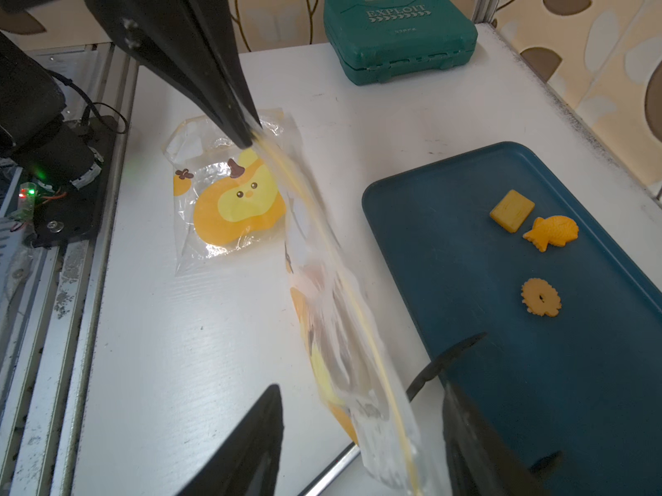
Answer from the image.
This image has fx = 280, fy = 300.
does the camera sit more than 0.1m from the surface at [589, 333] Yes
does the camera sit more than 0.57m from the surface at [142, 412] No
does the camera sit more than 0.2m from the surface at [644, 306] Yes
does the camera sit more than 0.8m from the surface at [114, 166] No
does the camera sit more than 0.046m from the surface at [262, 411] Yes
